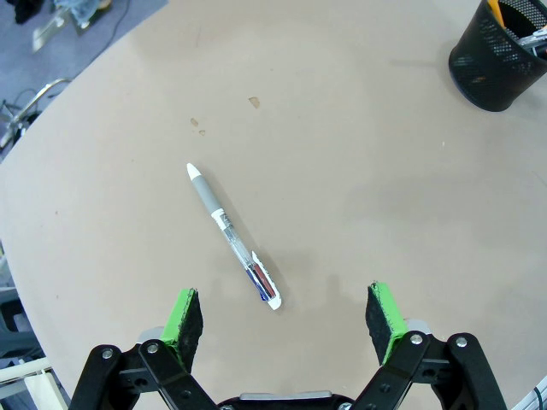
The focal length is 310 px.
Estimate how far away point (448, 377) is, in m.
0.09
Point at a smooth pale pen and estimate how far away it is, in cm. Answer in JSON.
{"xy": [253, 266], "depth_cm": 24.0}
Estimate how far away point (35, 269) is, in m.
0.28
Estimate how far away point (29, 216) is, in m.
0.29
